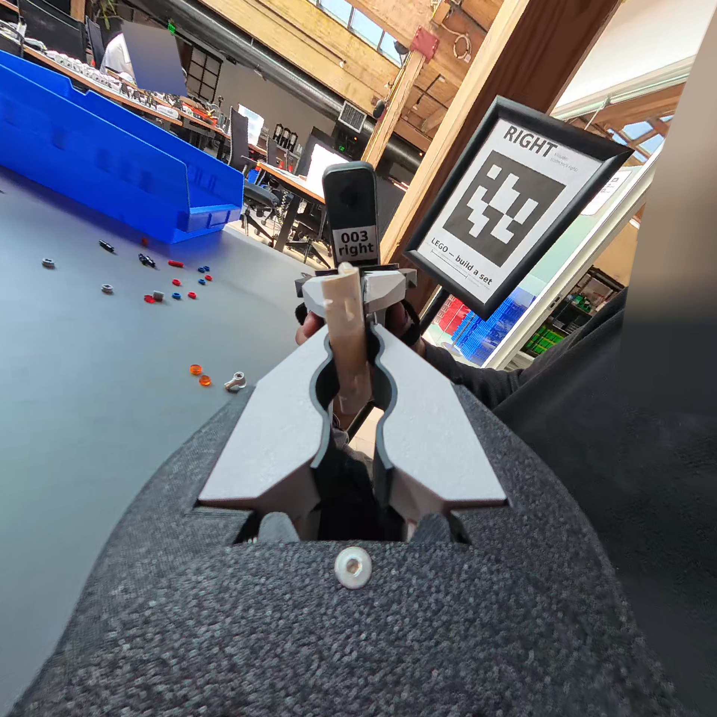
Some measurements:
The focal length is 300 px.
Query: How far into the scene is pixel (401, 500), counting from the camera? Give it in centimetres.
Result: 7.2 cm
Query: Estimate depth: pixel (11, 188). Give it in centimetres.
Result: 32.1 cm
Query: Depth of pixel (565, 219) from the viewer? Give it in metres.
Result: 0.488 m
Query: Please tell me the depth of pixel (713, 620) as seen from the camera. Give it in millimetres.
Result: 145 mm
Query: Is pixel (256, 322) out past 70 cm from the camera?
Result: Nope
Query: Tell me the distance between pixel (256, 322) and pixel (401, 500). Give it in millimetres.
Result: 303 mm
